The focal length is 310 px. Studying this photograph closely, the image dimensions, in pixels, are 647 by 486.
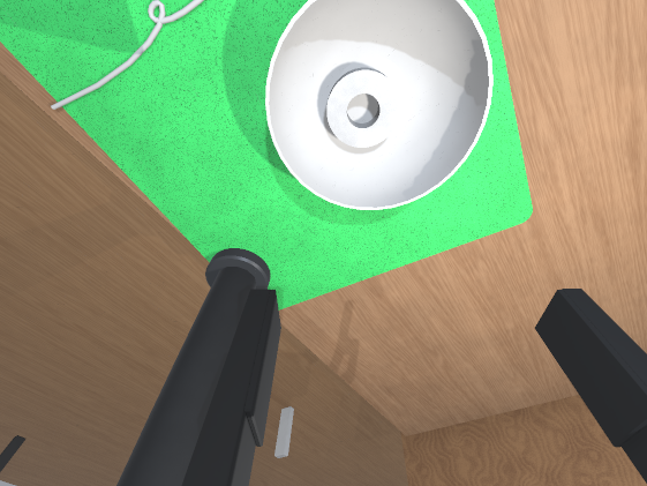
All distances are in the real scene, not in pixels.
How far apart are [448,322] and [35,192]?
1.433 m

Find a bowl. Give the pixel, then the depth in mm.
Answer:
(401, 46), 275 mm

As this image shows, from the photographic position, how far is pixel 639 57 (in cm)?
27.7

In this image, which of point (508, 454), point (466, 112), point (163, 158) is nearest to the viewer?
point (466, 112)

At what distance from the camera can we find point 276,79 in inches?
10.04

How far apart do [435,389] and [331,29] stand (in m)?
0.637

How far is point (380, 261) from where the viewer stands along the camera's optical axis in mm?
431

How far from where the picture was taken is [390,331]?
522mm

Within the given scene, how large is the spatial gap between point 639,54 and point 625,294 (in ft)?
1.121

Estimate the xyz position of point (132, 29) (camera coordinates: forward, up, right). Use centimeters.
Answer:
(28.5, 20.0, -17.9)

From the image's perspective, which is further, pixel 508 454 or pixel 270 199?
pixel 508 454

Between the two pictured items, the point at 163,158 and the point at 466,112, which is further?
the point at 163,158

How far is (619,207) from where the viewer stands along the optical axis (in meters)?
0.366

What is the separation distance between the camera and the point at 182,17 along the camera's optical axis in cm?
27.7

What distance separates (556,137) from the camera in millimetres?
323

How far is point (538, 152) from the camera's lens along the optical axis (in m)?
0.334

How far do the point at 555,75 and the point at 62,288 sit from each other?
1837 mm

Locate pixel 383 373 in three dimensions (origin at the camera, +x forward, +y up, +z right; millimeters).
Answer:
(595, -251, 116)
